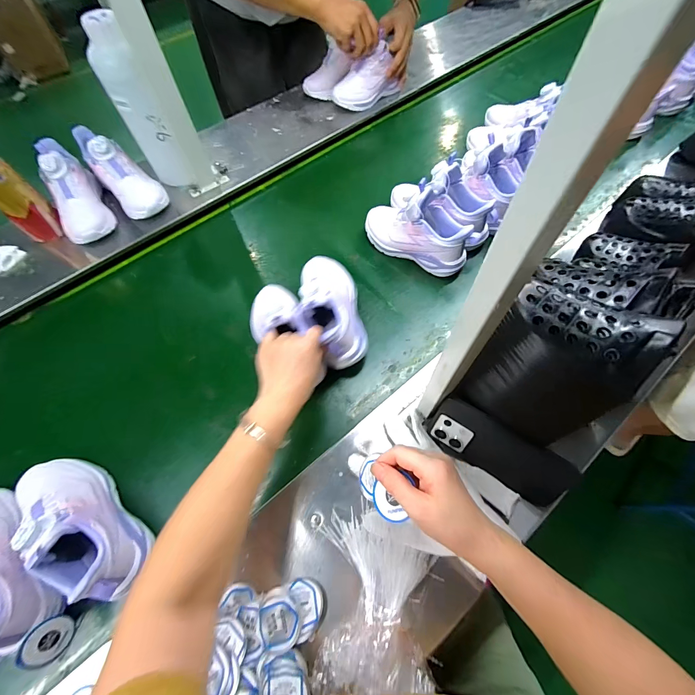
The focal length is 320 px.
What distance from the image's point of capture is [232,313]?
596mm

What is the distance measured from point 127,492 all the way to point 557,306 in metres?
0.59

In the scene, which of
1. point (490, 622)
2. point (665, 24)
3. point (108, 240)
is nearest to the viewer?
point (665, 24)

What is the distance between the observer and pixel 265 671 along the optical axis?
0.33m

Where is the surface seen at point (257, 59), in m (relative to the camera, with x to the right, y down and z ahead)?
(-0.237, -0.755, 0.848)

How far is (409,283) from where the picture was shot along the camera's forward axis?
23.35 inches

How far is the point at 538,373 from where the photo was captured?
1.099 ft

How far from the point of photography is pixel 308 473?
43.7cm

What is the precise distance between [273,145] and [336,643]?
2.983ft

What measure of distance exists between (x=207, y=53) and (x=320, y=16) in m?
0.44

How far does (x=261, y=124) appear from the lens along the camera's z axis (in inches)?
31.25

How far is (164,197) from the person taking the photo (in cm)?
65.7

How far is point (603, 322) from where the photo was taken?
293mm

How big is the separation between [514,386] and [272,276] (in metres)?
0.47

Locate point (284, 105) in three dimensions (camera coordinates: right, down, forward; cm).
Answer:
(-16.2, -62.0, 82.9)

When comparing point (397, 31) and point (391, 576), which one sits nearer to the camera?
point (391, 576)

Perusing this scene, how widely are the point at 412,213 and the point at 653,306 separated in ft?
1.14

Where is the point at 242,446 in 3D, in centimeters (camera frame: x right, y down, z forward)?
(-11.1, 10.5, 34.2)

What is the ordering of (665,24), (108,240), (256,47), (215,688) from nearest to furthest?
(665,24) → (215,688) → (108,240) → (256,47)

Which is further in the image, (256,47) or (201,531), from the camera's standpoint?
(256,47)

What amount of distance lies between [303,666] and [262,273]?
574 mm

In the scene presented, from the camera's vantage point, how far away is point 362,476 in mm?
358

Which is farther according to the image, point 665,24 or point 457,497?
point 457,497
